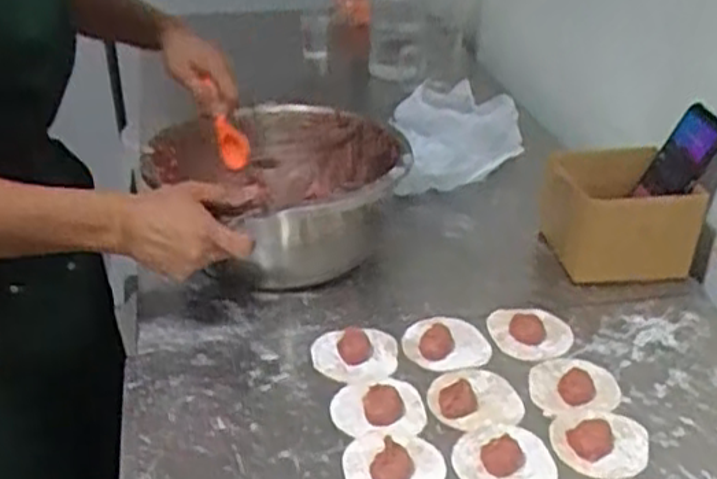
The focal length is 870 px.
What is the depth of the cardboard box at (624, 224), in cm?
96.9
